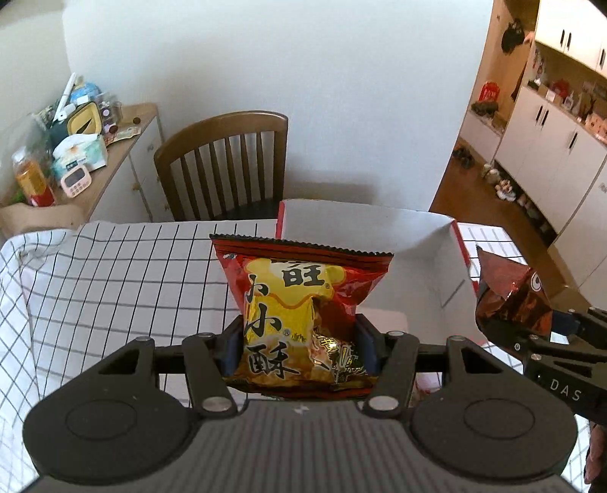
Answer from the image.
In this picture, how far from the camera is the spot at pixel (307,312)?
11.4 cm

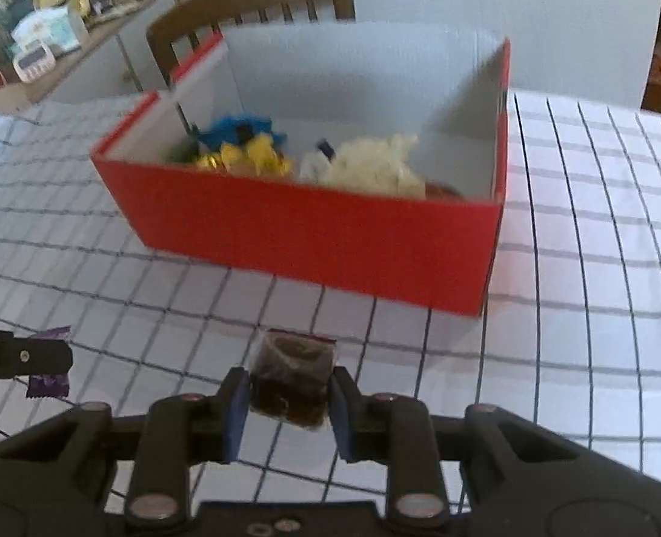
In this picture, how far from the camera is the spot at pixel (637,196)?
33.8 cm

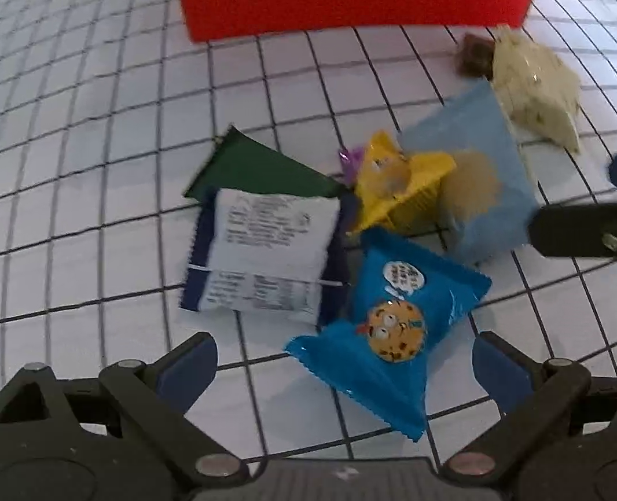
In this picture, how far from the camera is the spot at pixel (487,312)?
21.0 cm

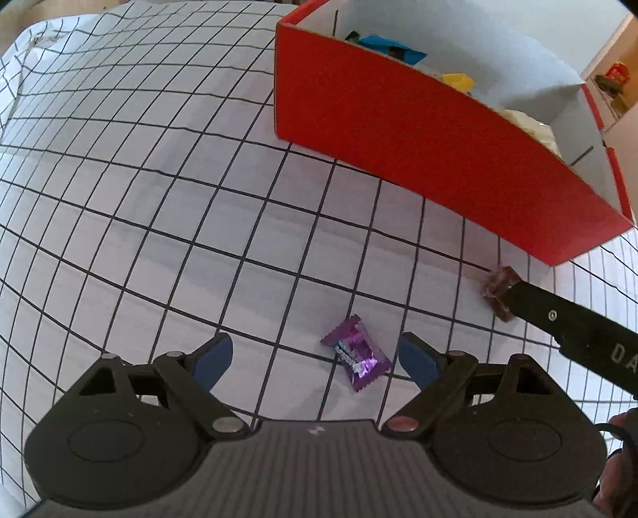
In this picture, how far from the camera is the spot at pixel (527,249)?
21.5 cm

